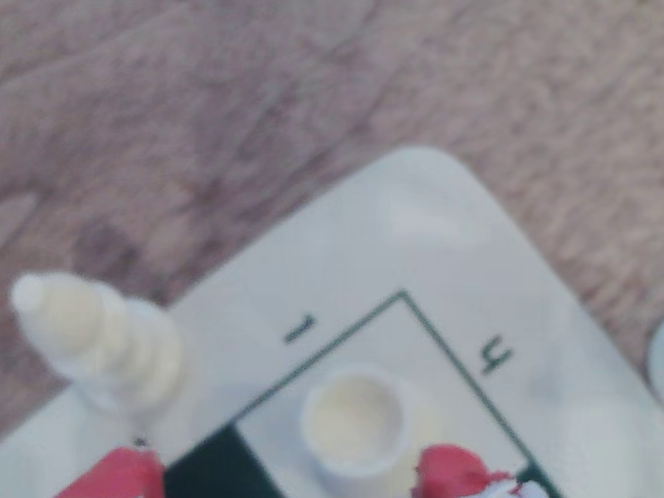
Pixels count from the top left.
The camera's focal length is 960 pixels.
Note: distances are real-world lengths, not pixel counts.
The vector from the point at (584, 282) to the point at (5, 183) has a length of 4.6 inches.
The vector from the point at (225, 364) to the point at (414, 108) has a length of 2.3 inches.
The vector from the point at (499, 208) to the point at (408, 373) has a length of 1.3 inches.
